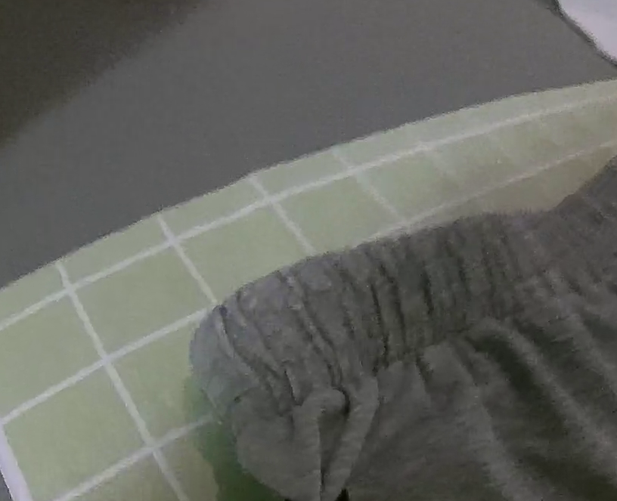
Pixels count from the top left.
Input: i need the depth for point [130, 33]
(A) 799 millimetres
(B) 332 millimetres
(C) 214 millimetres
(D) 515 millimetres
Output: B
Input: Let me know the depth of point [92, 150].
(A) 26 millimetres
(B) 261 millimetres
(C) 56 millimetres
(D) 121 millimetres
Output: B
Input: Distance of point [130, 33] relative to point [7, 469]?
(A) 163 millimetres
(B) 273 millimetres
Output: B
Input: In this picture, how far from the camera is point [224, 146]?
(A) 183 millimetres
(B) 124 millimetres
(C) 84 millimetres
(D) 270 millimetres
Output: D
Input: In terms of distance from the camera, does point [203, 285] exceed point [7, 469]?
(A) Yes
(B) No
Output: A
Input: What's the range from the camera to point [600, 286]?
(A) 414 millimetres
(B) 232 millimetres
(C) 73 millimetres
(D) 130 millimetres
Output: B
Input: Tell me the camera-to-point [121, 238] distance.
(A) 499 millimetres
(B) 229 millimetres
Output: B
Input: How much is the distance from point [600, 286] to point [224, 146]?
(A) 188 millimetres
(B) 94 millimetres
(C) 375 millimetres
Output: A
